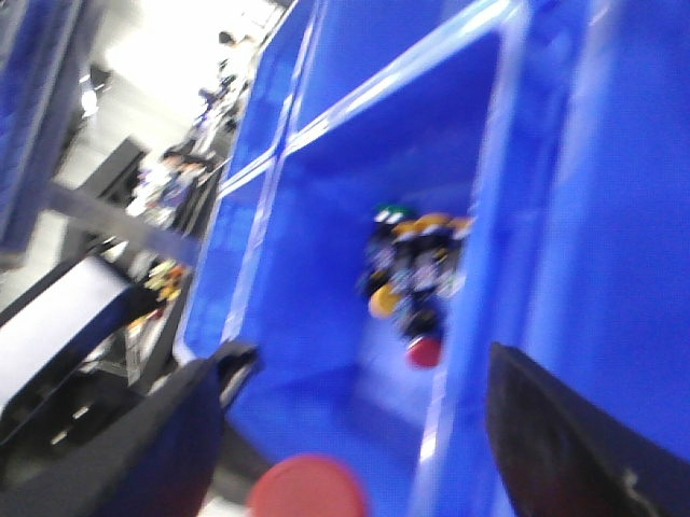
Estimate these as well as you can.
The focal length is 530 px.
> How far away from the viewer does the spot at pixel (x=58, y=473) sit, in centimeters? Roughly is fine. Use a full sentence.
In this image, the depth of the spot at pixel (x=58, y=473) is roughly 7 centimeters.
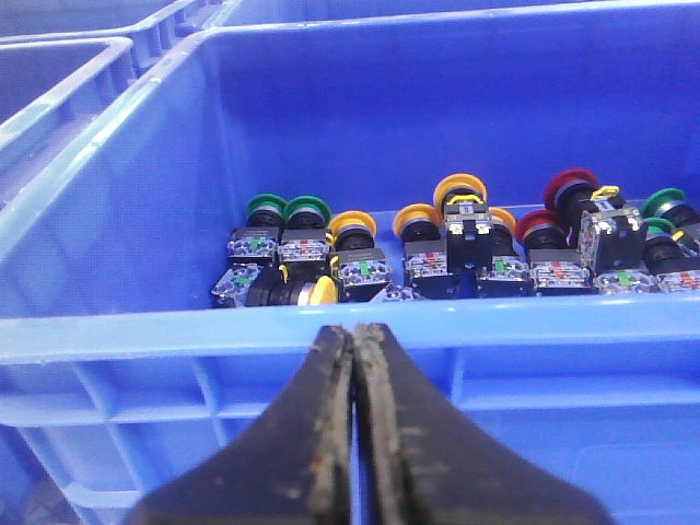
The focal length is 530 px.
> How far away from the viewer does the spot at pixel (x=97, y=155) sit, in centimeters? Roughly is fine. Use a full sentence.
In this image, the depth of the spot at pixel (x=97, y=155) is roughly 23 centimeters.
